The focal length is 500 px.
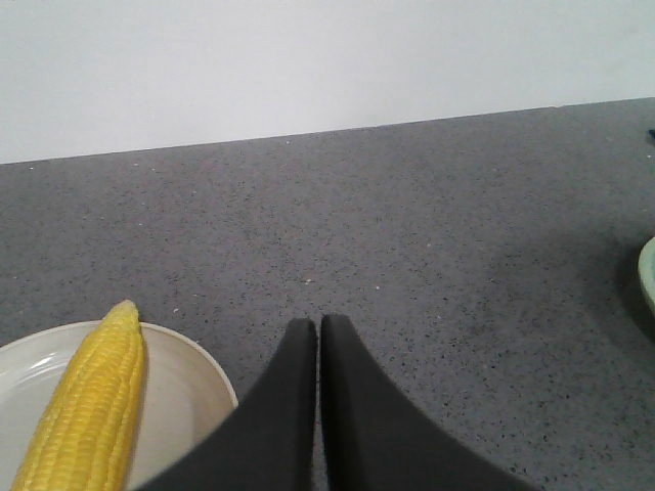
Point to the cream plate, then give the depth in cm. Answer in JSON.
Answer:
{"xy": [180, 394], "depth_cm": 29.8}

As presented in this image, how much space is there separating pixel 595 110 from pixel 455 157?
0.251 m

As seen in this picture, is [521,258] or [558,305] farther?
[521,258]

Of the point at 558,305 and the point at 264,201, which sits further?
the point at 264,201

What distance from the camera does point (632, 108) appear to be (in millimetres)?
684

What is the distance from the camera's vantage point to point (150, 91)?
1.804ft

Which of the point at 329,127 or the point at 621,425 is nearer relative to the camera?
the point at 621,425

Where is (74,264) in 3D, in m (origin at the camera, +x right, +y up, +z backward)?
(-0.193, -0.037, -0.403)

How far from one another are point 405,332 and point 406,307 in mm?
25

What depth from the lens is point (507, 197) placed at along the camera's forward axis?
1.642 ft

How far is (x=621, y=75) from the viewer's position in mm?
709

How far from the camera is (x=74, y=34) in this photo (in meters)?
0.499

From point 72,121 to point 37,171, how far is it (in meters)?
0.068

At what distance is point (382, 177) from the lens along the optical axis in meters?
0.528

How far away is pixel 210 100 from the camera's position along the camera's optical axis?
0.573 meters

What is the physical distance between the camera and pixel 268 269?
0.405 metres

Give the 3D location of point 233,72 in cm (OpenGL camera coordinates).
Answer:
(-9.2, 16.1, -56.1)

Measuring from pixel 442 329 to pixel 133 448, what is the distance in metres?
0.211
